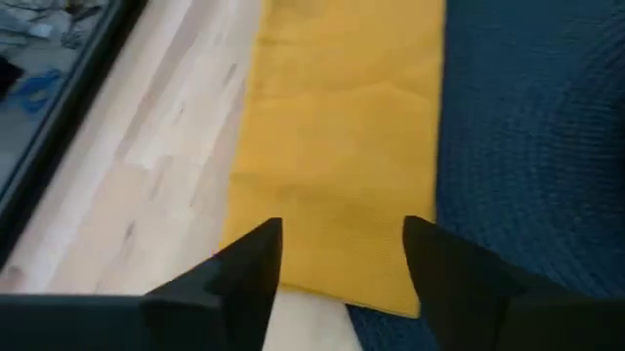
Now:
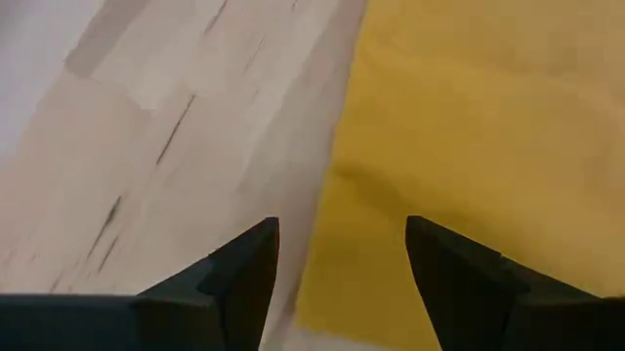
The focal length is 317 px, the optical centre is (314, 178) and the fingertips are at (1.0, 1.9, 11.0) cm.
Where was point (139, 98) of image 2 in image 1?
[143, 164]
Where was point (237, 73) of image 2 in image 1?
[190, 139]
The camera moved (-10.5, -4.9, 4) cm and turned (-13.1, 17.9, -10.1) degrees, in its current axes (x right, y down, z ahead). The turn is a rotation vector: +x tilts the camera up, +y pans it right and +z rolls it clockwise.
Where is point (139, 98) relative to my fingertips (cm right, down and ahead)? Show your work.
Same point in image 1: (143, 164)
Lens distortion: small
With the camera's turn undone = (143, 164) rotated by (13.1, -17.9, 10.1) degrees = (-18, 23)
Disparity in x = -18 - 139 = -157 px
Pixels from centre = -18 - 314 = -332 px
Depth = (focal length * move right - pixels from centre * move ahead) / disparity = (317 * (-10.5) - (-332) * 4) / (-157) = (-3328.5 - (-1328)) / (-157) = -2000.5 / (-157) = 12.7 cm
Right of the camera = (x - centre x) * depth / focal length = (139 - 314) * 12.7 / 317 = -7.0 cm
Down from the camera = (y - centre y) * depth / focal length = (98 - 178) * 12.7 / 317 = -3.2 cm
Offset = (right, down, depth) - fingertips = (-7.0, -3.2, 12.7) - (1.0, 1.9, 11.0) = (-8.0, -5.1, 1.7) cm
Between the fingers? no
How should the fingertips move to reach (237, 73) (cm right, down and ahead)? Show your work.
Same point in image 1: (190, 139)
Lens distortion: small
With the camera's turn undone = (190, 139) rotated by (13.1, -17.9, 10.1) degrees = (59, 6)
Disparity in x = 59 - 237 = -178 px
Pixels from centre = 59 - 314 = -255 px
Depth = (focal length * move right - pixels from centre * move ahead) / disparity = (317 * (-10.5) - (-255) * 4) / (-178) = (-3328.5 - (-1020)) / (-178) = -2308.5 / (-178) = 13.0 cm
Right of the camera = (x - centre x) * depth / focal length = (237 - 314) * 13.0 / 317 = -3.2 cm
Down from the camera = (y - centre y) * depth / focal length = (73 - 178) * 13.0 / 317 = -4.3 cm
Offset = (right, down, depth) - fingertips = (-3.2, -4.3, 13.0) - (1.0, 1.9, 11.0) = (-4.2, -6.2, 2.0) cm
Between the fingers? no
